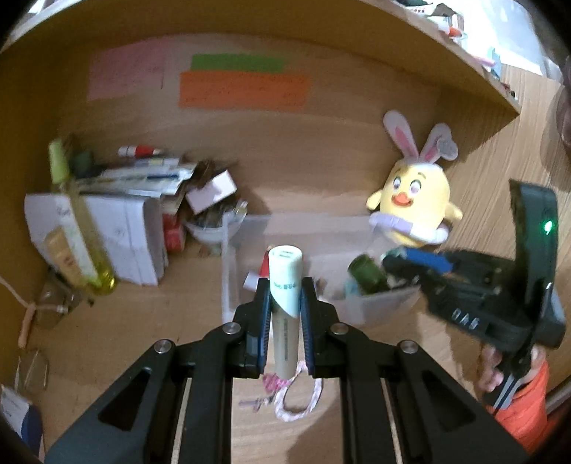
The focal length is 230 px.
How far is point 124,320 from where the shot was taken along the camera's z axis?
0.729ft

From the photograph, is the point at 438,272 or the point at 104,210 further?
the point at 104,210

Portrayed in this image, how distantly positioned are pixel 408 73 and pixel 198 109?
1.360ft

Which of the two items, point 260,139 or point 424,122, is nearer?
point 260,139

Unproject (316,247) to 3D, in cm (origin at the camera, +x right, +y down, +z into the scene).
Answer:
(5.2, 2.6, 37.6)

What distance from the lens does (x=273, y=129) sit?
0.360m

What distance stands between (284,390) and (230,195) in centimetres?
30.9

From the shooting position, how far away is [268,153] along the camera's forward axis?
384 millimetres

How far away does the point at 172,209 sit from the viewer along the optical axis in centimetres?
28.4

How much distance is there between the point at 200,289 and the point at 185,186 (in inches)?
5.99

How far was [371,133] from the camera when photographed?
0.403m

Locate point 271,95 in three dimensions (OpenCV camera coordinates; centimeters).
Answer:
(-2.3, -22.4, 32.2)

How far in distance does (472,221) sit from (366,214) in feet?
0.840

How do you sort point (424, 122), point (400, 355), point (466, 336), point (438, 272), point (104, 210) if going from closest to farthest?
point (400, 355) → point (438, 272) → point (104, 210) → point (466, 336) → point (424, 122)

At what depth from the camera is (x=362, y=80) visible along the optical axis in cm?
33.3

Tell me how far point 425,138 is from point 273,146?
1.180 feet

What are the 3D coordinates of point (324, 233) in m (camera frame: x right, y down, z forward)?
(0.062, 0.003, 0.361)

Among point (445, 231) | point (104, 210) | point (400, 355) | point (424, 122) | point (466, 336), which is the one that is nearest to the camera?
point (400, 355)

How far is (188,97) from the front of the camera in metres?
0.289

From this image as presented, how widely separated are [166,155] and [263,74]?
0.676 ft

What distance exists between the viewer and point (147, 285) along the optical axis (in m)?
0.277

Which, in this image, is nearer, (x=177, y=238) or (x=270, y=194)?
(x=177, y=238)

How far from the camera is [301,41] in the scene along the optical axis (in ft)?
0.886
